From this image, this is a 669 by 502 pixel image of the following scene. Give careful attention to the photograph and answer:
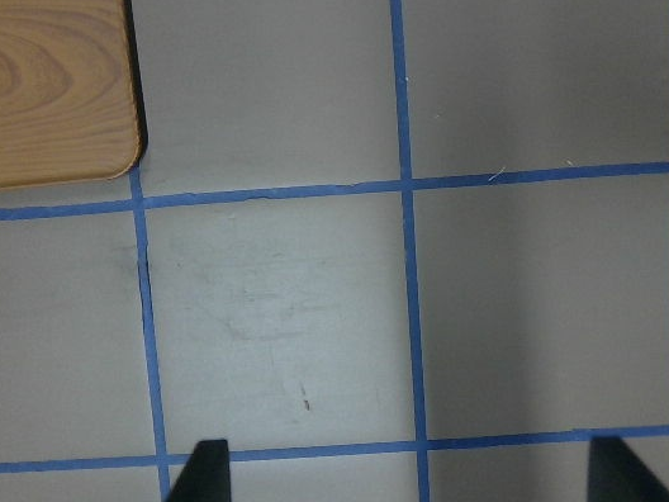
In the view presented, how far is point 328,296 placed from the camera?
532 millimetres

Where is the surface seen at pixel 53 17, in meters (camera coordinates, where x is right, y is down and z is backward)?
(-0.246, -0.206, -0.520)

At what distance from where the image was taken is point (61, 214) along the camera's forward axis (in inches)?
21.28

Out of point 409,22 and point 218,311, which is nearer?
point 409,22

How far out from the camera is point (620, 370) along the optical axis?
52.2 cm

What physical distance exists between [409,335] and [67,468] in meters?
0.344

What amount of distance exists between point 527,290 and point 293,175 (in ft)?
0.768

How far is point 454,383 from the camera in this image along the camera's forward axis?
0.533m

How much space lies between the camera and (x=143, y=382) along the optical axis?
551mm

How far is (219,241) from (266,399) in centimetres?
15.2

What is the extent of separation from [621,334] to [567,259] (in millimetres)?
85

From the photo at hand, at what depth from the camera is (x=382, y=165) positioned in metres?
0.518

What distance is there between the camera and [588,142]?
50.4cm

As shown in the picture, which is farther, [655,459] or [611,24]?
[655,459]

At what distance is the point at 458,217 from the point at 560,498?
0.913 ft

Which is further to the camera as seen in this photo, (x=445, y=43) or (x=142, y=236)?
(x=142, y=236)

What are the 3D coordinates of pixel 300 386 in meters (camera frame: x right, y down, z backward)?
(-0.031, 0.124, -0.543)

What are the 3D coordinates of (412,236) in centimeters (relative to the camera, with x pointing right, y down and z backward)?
(7.0, -1.3, -52.2)

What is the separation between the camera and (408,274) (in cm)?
52.6

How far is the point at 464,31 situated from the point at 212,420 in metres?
0.417

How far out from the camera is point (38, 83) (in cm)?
52.7
